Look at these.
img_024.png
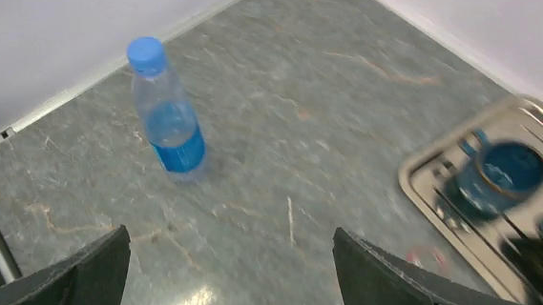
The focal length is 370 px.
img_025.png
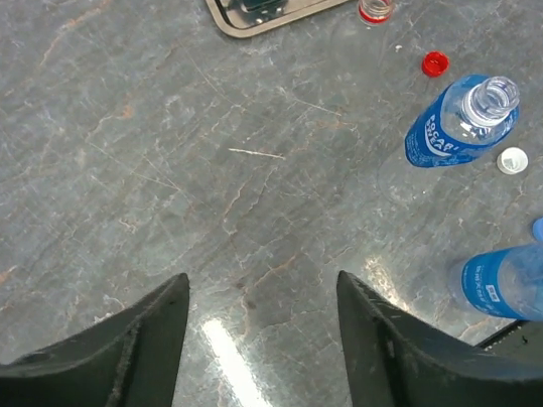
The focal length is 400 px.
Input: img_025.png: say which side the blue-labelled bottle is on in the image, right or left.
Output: right
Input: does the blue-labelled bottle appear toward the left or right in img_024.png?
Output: left
